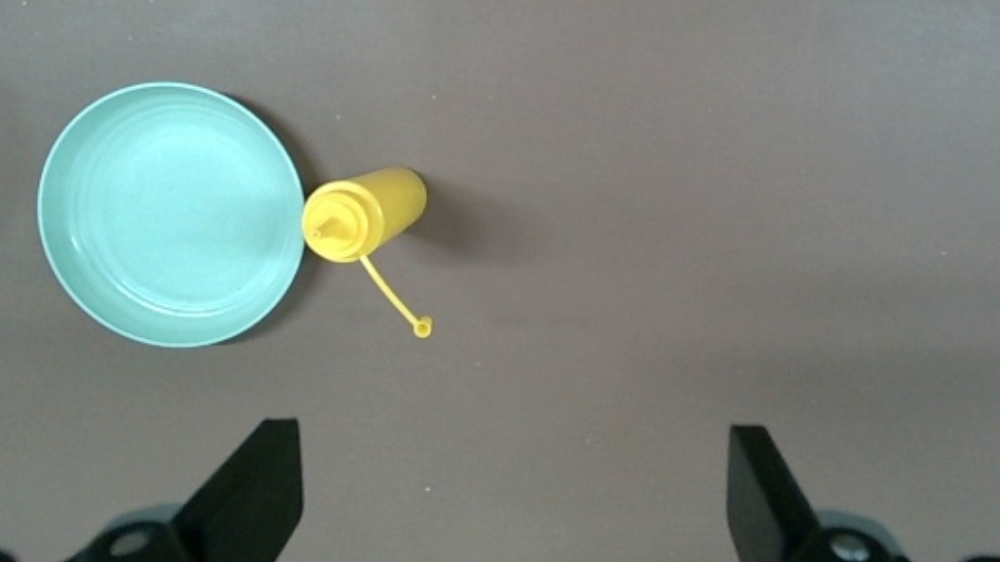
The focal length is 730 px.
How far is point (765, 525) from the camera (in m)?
0.118
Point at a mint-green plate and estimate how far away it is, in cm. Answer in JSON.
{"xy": [172, 198], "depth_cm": 55.4}
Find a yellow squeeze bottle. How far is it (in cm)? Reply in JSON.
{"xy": [357, 214], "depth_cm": 41.6}
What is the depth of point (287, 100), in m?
0.552
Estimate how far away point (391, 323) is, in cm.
56.8
